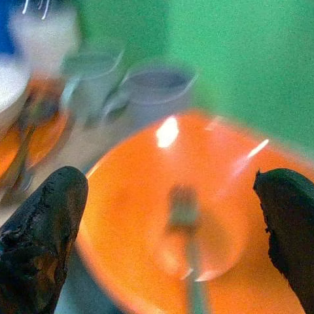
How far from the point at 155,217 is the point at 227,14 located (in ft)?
0.741

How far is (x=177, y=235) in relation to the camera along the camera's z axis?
9.53 inches

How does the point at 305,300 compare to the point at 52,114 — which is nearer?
the point at 305,300

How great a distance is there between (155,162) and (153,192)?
0.097ft

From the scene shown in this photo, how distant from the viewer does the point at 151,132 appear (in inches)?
10.31

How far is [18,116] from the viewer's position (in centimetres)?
34.4

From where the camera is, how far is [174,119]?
270 mm

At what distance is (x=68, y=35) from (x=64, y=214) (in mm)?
440

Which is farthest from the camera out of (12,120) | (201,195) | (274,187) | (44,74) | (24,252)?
(44,74)

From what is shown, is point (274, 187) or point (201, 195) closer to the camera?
point (274, 187)

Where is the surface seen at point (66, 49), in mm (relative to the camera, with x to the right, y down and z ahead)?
(-153, -182, 443)

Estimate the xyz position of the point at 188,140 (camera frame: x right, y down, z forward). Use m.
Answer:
(0.031, -0.016, 0.265)

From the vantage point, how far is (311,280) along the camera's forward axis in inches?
2.77

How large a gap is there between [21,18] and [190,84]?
1.009 feet

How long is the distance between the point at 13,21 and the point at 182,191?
0.384 meters

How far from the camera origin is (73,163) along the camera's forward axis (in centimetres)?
32.2

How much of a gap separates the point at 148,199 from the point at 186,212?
3.8 centimetres

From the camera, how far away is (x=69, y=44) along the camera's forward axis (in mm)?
445

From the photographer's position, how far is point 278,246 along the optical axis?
0.287ft

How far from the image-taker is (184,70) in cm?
30.8

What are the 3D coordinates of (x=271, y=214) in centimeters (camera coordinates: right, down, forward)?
(3.9, 2.0, 9.1)

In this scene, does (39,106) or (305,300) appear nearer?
(305,300)

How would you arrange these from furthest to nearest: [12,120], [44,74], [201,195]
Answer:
[44,74] → [12,120] → [201,195]
